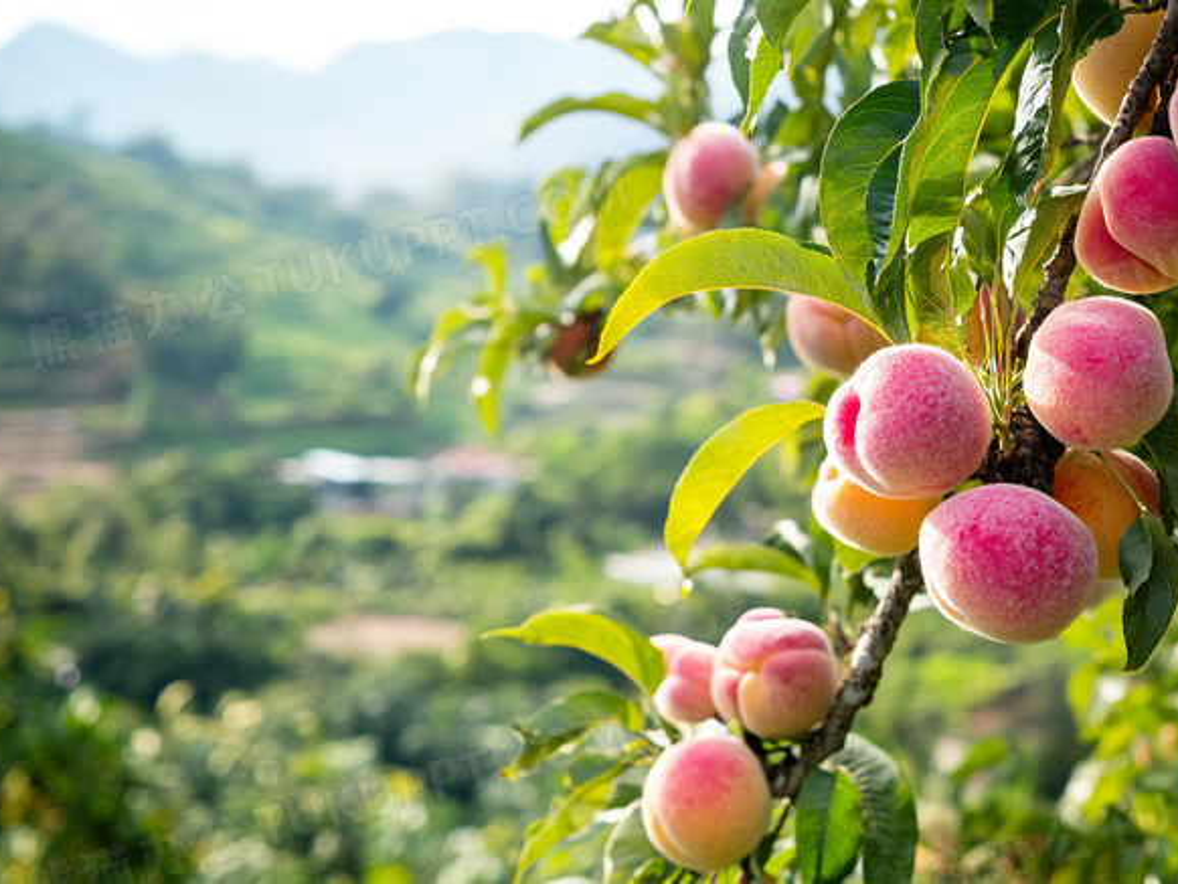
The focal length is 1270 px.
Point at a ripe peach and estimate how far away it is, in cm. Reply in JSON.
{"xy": [1006, 563], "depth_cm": 46.2}
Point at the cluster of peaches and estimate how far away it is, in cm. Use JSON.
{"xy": [719, 763], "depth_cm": 62.3}
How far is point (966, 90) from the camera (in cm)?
49.6
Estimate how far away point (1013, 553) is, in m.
0.461
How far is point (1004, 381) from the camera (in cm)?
51.4
